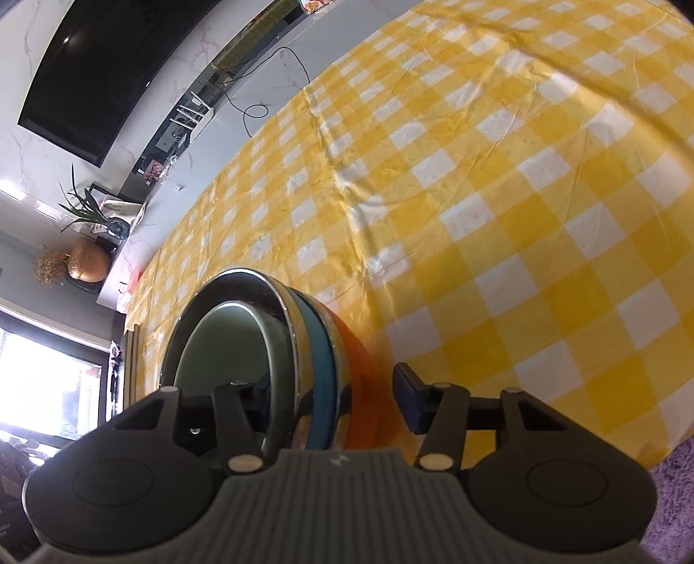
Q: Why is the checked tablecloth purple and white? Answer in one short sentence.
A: The checked tablecloth is actually yellow and white.
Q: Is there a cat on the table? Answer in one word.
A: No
Q: Distance of the TV at column 108, row 65 from the lens?
A: 94.0 cm
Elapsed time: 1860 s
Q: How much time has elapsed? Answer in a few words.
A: 1860 seconds
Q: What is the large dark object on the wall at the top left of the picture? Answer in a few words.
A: A flat-screen TV
